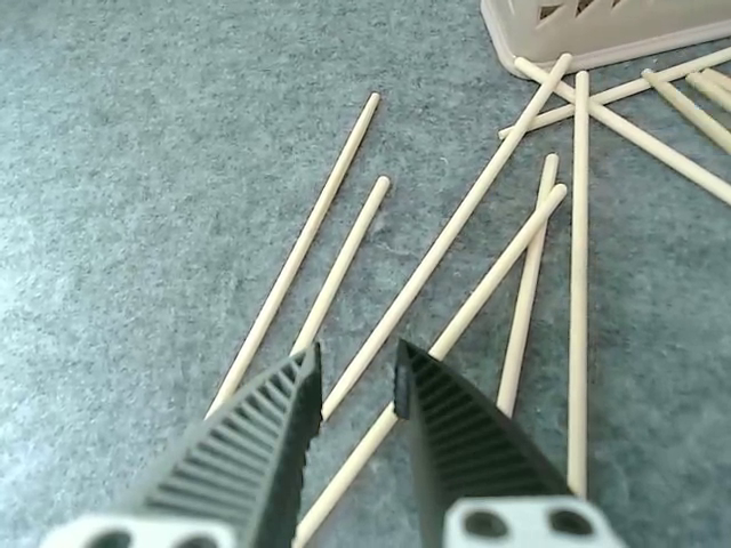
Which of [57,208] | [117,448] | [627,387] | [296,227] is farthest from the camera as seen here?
[57,208]

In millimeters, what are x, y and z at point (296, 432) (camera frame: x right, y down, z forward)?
(-13, 31, 101)

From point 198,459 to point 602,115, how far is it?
21.7 cm

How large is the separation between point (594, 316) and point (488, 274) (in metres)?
0.04

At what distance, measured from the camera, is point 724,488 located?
0.16m

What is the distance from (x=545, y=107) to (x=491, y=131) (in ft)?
0.09

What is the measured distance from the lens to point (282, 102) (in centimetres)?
26.9

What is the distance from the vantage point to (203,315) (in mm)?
222

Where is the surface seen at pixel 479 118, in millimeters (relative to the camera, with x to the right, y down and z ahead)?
(54, -74, 243)

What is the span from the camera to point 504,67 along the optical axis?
254 millimetres

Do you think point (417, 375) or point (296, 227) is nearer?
point (417, 375)

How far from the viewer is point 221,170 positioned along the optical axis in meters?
0.26

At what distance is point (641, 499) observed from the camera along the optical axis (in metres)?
0.17

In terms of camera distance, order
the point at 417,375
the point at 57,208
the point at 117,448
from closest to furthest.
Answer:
the point at 417,375 < the point at 117,448 < the point at 57,208

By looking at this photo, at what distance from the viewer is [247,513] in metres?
0.08

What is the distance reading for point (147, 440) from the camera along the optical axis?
0.20 m

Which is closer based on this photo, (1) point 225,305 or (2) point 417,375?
(2) point 417,375

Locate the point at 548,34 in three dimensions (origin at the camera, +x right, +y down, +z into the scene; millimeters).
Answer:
(80, -104, 224)

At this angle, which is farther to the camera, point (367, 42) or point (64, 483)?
point (367, 42)

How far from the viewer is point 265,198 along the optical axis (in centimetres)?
24.4

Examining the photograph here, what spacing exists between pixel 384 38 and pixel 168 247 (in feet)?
0.52

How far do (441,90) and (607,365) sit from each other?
5.89 inches

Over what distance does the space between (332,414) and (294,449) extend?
9.8 cm
